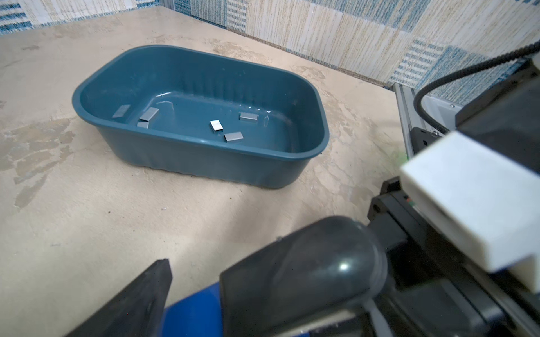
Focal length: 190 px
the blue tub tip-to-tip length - 0.240 m.
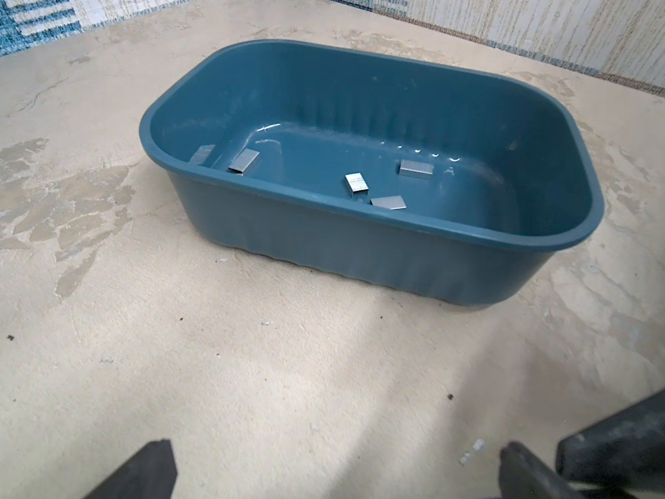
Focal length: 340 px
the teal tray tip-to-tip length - 0.237 m.
